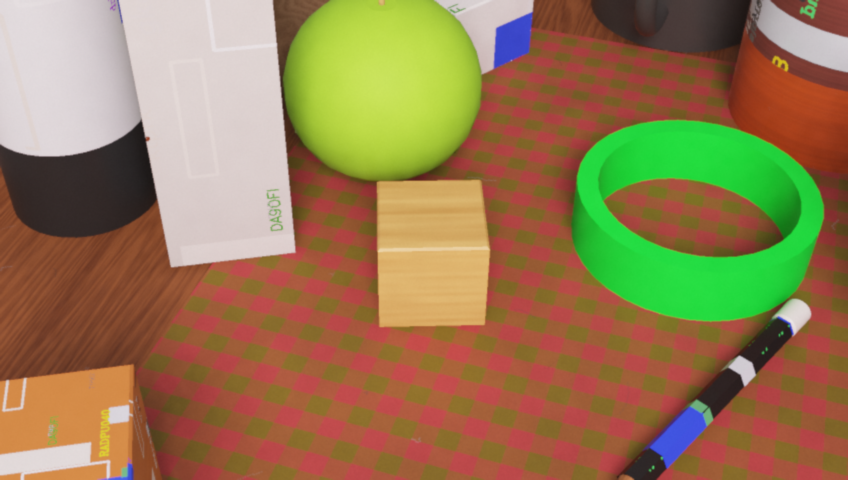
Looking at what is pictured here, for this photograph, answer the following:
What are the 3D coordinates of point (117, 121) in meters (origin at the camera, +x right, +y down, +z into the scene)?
(-0.114, -0.044, 0.401)

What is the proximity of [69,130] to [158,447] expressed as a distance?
0.12 metres

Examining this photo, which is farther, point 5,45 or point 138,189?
point 138,189

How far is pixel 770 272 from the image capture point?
381mm

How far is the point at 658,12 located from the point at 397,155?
0.17 meters

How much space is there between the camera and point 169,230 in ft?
1.30

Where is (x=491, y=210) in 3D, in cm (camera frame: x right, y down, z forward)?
(2.7, -1.2, 43.7)

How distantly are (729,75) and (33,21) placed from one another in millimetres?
316

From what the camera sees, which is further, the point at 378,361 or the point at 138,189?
the point at 138,189

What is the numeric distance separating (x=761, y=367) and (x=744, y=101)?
15.0 centimetres

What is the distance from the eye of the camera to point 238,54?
355 mm

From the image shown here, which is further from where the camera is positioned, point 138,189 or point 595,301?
point 138,189

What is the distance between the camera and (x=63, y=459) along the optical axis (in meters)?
0.25

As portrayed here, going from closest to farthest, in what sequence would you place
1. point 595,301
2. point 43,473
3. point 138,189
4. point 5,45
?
point 43,473 → point 5,45 → point 595,301 → point 138,189

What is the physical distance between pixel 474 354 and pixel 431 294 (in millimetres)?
26

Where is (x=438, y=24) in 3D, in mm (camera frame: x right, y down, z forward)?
(6, -82, 413)

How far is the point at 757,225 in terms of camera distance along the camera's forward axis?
1.417 feet

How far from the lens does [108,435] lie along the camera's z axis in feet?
0.84

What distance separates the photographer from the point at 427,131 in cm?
41.0

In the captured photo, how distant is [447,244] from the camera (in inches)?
14.35

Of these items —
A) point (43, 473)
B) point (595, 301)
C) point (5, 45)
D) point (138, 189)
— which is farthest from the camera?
point (138, 189)

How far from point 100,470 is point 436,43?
0.714 feet

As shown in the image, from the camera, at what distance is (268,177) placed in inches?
15.35
